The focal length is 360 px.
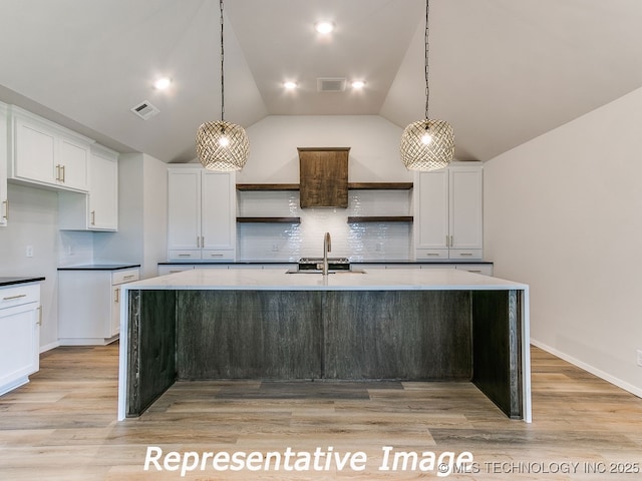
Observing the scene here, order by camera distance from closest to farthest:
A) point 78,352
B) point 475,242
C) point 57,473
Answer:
point 57,473, point 78,352, point 475,242

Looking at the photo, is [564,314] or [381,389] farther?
[564,314]

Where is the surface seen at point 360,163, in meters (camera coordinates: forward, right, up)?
(5.43, 0.60, 1.17)

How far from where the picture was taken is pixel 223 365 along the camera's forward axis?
9.44 ft

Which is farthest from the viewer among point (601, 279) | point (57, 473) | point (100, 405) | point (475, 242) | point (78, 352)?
point (475, 242)

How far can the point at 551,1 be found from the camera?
2359 millimetres

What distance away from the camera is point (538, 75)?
3.01 m

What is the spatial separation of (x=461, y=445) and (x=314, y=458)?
825mm

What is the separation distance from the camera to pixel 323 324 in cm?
284

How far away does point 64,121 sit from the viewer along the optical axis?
3387 mm

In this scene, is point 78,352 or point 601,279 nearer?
point 601,279

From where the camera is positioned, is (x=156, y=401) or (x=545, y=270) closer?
(x=156, y=401)

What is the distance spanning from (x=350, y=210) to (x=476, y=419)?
3580 millimetres

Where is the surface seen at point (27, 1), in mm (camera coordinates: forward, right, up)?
(2223, -1828, 1491)

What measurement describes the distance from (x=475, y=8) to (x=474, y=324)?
2446mm

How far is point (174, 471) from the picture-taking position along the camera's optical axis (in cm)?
177

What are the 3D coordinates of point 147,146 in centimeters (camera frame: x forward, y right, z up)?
(445, -216, 117)

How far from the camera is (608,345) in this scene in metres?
2.90

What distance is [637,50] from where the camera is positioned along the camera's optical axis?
2.35 m

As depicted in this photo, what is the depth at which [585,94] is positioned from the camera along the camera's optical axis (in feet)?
9.59

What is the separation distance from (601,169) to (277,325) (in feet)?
9.73

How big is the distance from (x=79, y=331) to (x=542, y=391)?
4.51 meters

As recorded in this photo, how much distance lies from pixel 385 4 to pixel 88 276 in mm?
4019
